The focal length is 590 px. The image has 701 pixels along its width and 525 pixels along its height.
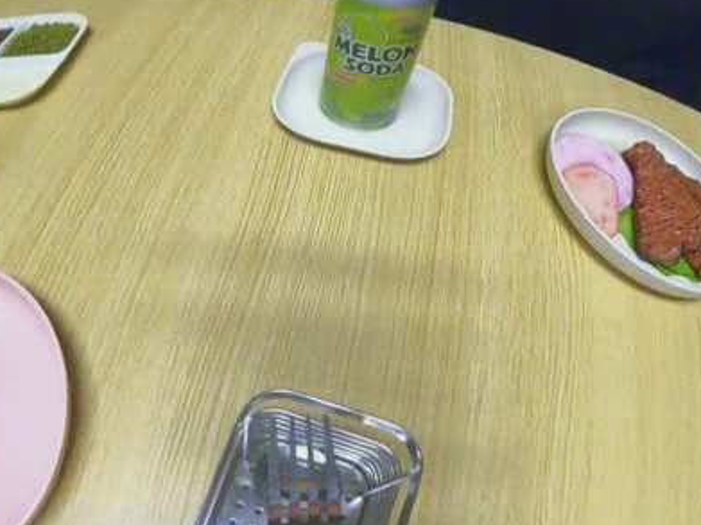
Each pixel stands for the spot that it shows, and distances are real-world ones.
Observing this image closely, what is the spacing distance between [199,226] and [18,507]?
22.2 cm

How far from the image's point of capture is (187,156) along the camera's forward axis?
40.2cm

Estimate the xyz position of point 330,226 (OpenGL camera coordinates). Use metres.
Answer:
(-0.012, 0.027, -0.383)

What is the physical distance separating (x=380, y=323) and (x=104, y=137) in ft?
0.843

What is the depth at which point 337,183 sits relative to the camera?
406mm

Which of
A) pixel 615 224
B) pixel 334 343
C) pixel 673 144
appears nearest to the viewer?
pixel 334 343

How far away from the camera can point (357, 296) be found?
35.4 centimetres

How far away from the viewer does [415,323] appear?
0.350 m

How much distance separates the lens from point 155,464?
272mm

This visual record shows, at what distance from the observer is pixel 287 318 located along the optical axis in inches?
13.28

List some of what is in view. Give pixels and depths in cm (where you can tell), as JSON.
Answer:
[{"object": "shiny metal fork", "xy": [309, 493]}, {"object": "perforated steel holder", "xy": [380, 445]}, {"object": "table", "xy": [578, 481], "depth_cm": 30.2}, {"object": "meat dish", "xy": [648, 205], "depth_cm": 41.7}]

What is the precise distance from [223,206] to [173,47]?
0.723ft

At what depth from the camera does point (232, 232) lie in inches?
14.53

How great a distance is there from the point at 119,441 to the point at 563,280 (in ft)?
1.007

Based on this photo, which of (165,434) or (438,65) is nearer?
(165,434)

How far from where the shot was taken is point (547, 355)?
1.153 feet

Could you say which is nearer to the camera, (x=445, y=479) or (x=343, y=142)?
(x=445, y=479)

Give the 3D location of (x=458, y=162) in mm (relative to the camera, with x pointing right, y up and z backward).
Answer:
(81, 90, -439)
